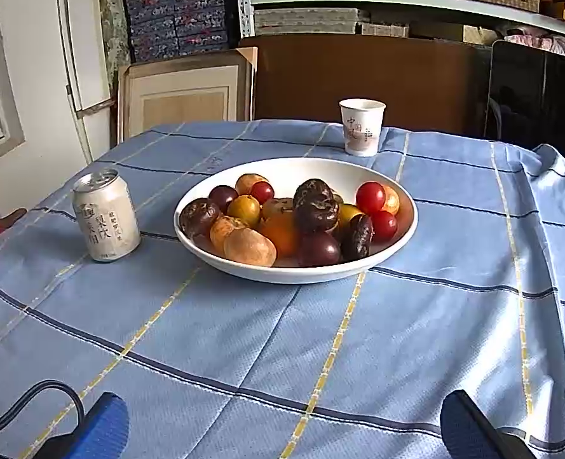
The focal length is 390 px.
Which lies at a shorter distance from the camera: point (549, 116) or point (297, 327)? Point (297, 327).
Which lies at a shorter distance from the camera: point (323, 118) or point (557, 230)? Point (557, 230).
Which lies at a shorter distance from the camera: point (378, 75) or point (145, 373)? Point (145, 373).
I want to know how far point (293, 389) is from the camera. 10.2 in.
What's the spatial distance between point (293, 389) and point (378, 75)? 51.2 in.
